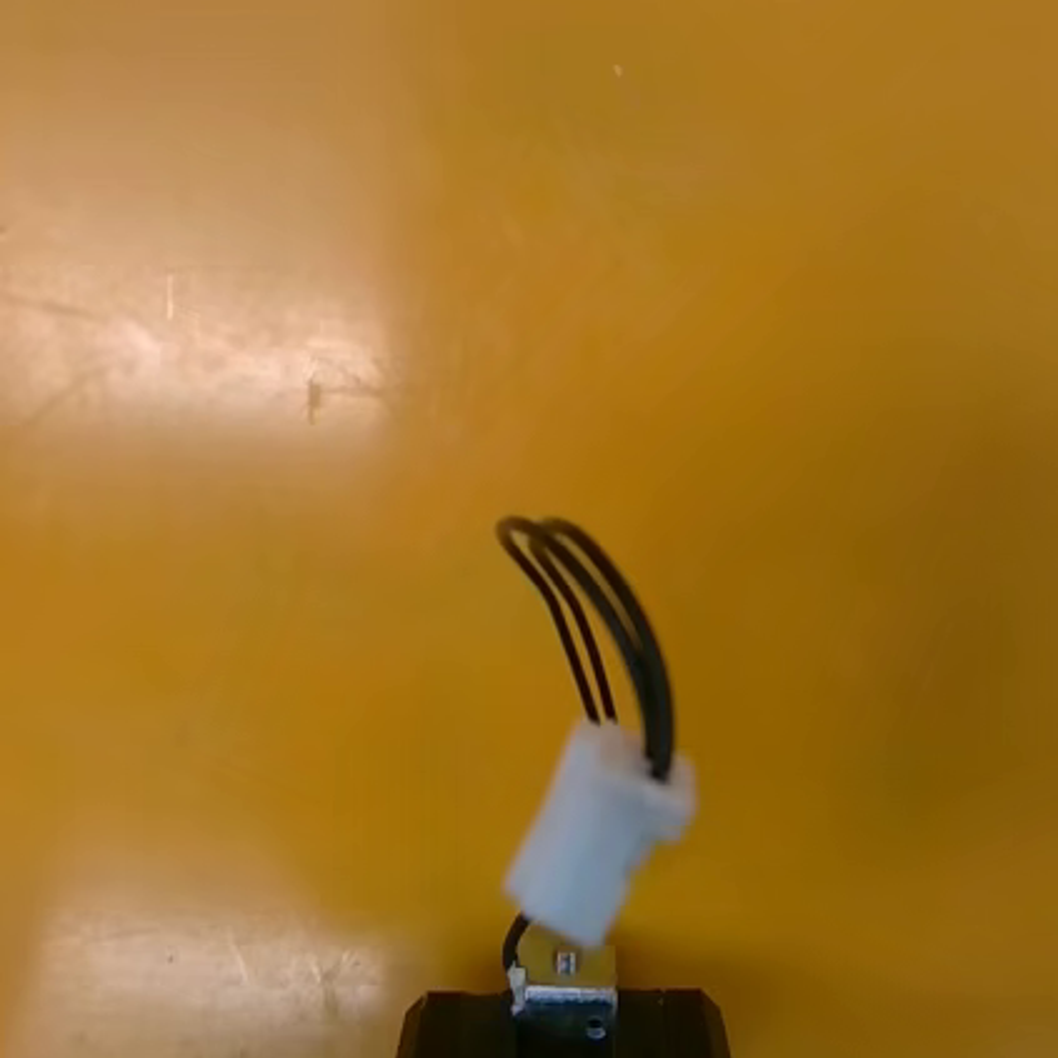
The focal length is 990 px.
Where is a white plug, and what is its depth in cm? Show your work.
Position in the image: (601, 811)
Edge pixels: (554, 928), (642, 752)
Apparent span = sqrt((642 - 554)^2 + (928 - 752)^2) = 197 px
Real span: about 2.0 cm
Depth = focal length * real span / apparent span = 990 * 2.0 / 197 = 10.1 cm
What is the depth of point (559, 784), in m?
0.100
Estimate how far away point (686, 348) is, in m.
0.092
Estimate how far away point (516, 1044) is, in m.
0.092
